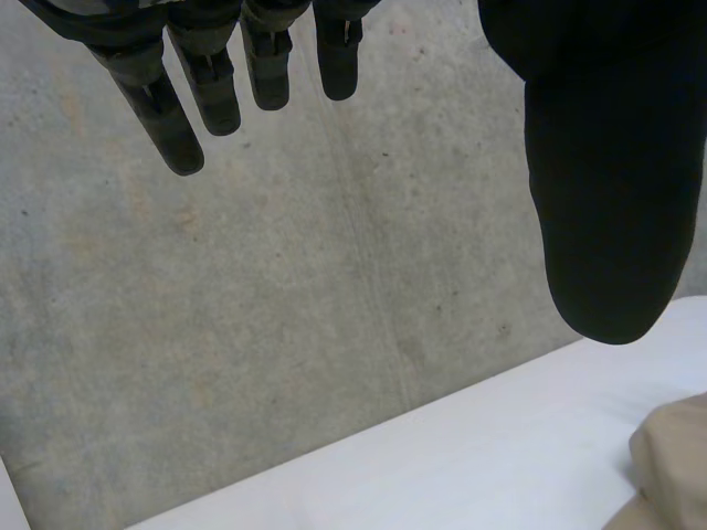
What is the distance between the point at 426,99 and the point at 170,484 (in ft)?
2.387

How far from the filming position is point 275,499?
611mm

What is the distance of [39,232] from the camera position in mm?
583

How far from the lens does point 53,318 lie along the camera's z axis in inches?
23.38

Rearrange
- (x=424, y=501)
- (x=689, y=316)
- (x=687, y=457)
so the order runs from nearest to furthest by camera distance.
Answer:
(x=687, y=457) < (x=424, y=501) < (x=689, y=316)

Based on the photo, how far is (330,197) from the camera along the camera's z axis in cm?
68.7

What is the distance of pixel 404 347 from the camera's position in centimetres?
73.5

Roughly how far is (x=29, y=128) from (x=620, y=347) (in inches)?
39.06

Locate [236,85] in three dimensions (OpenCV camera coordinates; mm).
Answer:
(-173, -270, 636)

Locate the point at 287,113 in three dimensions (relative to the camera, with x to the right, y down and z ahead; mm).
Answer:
(-102, -238, 661)

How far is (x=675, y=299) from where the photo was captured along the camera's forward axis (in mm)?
889

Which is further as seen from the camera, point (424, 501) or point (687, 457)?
point (424, 501)

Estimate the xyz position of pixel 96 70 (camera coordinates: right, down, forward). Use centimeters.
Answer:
(-35.1, -27.1, 58.5)

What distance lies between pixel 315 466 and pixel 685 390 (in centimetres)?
57.5

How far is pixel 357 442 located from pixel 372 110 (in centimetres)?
53.4

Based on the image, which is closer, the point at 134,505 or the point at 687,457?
the point at 687,457

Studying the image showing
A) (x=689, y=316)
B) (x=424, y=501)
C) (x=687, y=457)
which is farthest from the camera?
(x=689, y=316)

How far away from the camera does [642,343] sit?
773mm

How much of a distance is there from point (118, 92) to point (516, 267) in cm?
69.3

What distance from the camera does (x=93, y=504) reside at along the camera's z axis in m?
0.619

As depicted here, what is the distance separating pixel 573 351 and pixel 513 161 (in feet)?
1.202

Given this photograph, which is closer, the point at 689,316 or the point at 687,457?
the point at 687,457

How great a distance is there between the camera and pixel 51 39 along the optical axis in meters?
0.567
